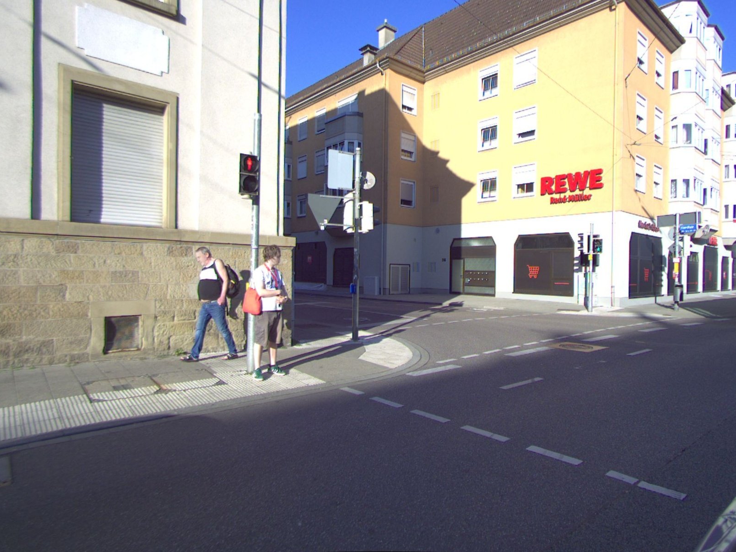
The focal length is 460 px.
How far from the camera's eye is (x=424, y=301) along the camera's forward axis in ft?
73.6

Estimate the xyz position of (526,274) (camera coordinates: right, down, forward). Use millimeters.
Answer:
(8134, -75, 23120)

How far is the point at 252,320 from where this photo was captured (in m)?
6.52

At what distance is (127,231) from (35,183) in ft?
4.08

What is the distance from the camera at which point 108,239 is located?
683 cm

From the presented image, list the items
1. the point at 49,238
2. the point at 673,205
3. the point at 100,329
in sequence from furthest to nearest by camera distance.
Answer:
1. the point at 673,205
2. the point at 100,329
3. the point at 49,238

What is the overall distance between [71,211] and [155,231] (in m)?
1.13

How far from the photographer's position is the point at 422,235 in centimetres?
2859

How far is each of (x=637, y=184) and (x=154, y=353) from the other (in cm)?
2118

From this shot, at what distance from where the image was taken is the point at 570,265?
840 inches

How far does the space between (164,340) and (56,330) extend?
1.42 m

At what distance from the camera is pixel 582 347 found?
8886 mm

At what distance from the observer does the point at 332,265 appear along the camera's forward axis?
101 feet

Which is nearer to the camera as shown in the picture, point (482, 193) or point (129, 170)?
point (129, 170)

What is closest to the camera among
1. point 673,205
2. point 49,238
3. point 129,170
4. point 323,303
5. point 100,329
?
point 49,238

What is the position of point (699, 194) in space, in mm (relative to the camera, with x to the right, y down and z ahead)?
(17687, -4189, 23733)

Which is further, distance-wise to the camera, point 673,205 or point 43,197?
point 673,205

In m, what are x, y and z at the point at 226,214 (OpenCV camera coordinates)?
(-2.44, -1.03, 8.00)

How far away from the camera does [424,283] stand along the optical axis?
28446 mm

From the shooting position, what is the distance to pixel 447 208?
2695cm

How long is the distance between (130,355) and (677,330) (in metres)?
12.5

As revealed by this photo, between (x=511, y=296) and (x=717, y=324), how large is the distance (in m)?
11.1

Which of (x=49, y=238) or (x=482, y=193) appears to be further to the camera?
(x=482, y=193)
